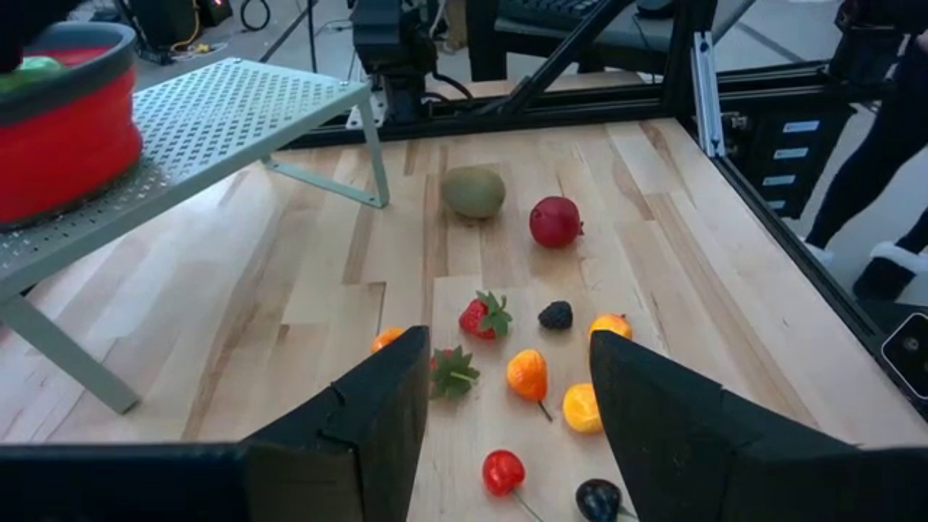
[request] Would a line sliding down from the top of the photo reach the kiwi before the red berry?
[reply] yes
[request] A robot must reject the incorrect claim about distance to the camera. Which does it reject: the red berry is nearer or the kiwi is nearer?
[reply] the kiwi is nearer
